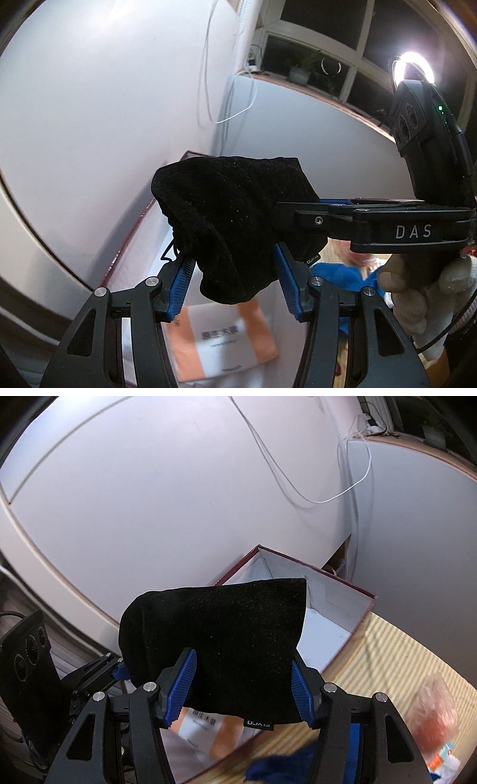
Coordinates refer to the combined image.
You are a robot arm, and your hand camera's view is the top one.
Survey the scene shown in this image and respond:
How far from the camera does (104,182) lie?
13.3 cm

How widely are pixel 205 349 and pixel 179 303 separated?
10.8 centimetres

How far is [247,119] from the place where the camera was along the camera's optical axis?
58.7cm

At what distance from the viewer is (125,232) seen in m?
0.188

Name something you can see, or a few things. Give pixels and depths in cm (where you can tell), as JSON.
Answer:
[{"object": "blue cloth", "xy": [336, 276], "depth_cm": 22.8}, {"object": "black knit hat", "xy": [236, 220], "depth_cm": 11.3}, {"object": "ring light", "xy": [413, 67]}]

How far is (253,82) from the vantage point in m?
0.499

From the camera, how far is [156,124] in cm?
19.4

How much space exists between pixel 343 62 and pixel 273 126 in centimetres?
96.3

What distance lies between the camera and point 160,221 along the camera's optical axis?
231 mm

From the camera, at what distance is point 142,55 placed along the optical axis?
0.369 ft

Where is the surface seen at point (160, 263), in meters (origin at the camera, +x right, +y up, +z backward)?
(-0.106, -0.090, -0.233)

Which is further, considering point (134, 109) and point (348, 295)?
point (134, 109)

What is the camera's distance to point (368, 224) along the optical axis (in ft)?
0.211

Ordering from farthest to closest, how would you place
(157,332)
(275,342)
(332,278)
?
(332,278)
(275,342)
(157,332)

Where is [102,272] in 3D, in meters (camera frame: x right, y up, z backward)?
(-0.140, -0.076, -0.144)

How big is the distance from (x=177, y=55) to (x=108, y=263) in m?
0.257

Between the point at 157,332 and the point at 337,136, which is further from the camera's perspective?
the point at 337,136

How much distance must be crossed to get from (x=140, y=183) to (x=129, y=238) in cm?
7.5
